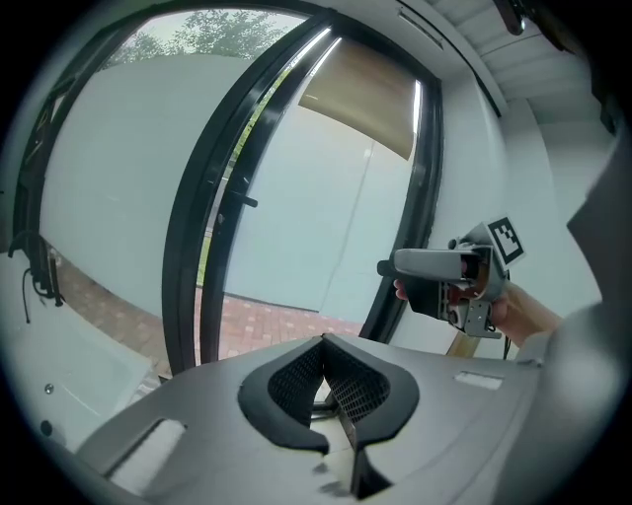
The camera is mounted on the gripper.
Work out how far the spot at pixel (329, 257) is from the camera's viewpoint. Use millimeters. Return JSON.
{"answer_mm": 644}

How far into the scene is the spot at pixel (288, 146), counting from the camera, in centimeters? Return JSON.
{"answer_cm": 51.2}

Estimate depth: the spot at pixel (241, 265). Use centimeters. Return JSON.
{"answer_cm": 53.8}

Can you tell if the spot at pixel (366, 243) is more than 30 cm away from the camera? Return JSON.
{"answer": true}

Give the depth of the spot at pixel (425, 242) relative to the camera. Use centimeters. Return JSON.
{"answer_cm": 58.9}

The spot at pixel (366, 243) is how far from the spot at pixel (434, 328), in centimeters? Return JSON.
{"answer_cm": 46.2}

